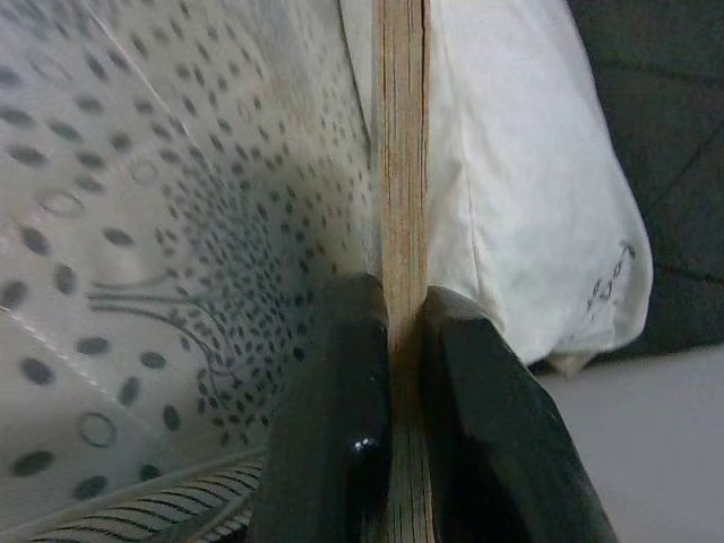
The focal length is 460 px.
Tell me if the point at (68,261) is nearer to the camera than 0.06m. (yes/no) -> No
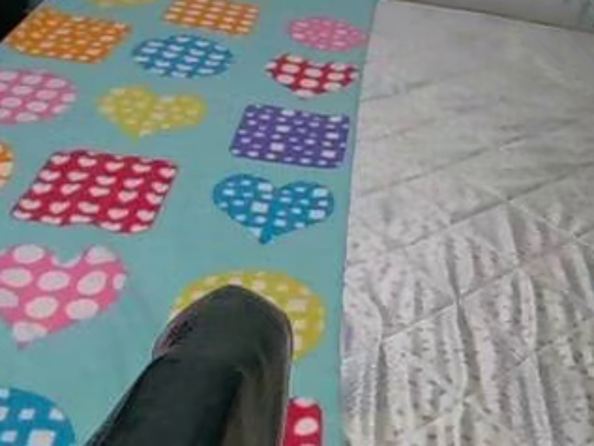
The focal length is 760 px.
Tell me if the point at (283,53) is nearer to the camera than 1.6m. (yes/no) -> Yes
